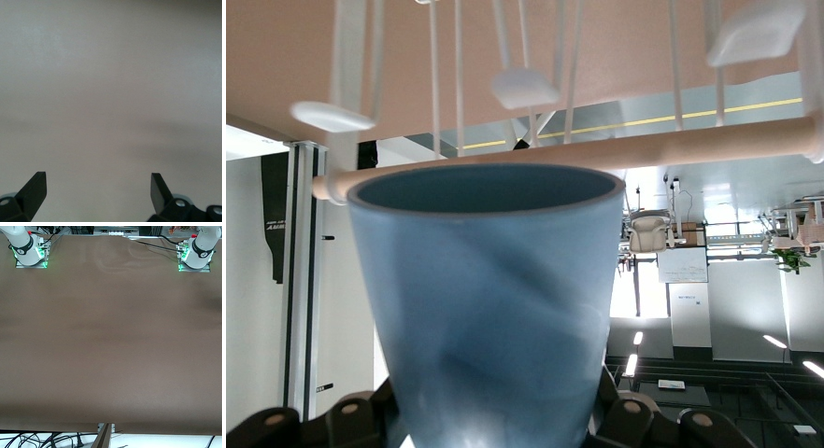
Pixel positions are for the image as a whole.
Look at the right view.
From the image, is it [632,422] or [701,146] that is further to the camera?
[701,146]

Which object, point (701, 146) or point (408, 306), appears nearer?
point (408, 306)

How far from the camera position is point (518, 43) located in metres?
0.35

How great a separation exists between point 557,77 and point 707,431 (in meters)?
0.36

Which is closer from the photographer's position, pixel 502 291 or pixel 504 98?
pixel 502 291

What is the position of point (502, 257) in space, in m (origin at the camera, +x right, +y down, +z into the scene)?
(-0.006, 0.007, 0.085)

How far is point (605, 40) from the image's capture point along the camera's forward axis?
13.70 inches

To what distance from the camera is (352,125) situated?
148mm

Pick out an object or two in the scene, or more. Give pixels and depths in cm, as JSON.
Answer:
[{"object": "cup", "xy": [489, 308], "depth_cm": 9.1}, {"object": "rod", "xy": [599, 150], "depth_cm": 14.8}]

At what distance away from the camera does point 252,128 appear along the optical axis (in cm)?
53.3

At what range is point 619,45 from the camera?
355 mm

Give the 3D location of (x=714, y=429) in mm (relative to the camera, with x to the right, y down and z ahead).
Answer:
(51, 54, 97)

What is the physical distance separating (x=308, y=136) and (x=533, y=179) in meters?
0.57

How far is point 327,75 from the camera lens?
0.40m

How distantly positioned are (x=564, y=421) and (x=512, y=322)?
0.140 feet

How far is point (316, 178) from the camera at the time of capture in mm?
194

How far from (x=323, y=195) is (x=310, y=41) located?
0.24 metres

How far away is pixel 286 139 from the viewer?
58.3 cm
